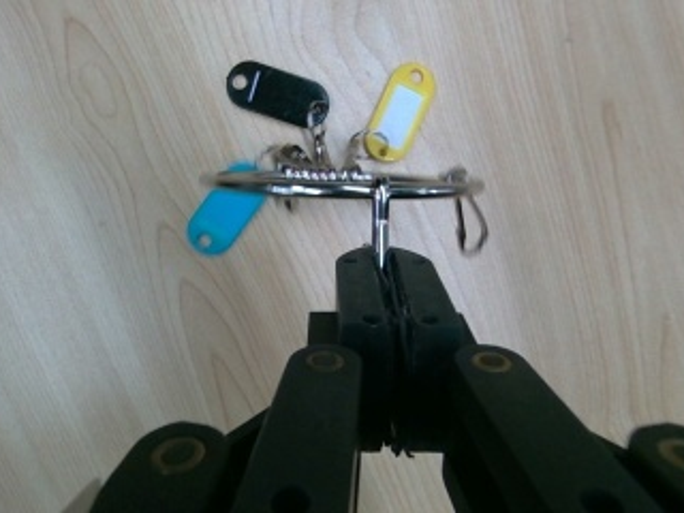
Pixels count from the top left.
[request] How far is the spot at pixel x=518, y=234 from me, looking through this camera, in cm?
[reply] 23.1 cm
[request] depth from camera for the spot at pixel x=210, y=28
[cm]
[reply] 20.5 cm
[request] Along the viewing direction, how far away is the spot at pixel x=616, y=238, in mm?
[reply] 236 mm
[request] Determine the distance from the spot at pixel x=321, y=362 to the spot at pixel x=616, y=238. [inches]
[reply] 8.6 in
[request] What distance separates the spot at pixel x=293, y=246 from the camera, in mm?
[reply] 221 mm
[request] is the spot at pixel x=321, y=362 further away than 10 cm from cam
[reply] no
